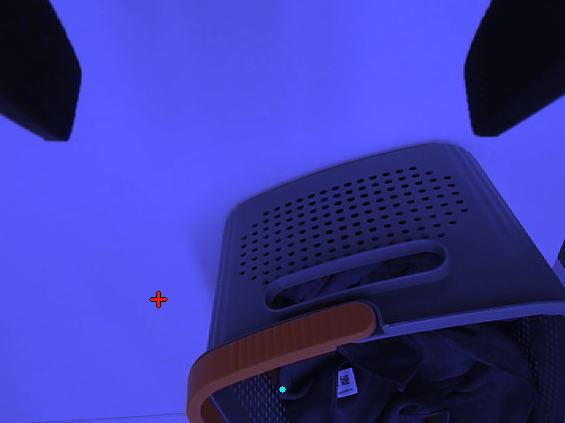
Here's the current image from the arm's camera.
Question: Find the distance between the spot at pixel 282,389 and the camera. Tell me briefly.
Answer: 483 mm from the camera.

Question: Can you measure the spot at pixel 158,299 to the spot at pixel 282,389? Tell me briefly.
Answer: Roughly 166 mm in a straight line.

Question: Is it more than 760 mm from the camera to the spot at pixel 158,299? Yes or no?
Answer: No.

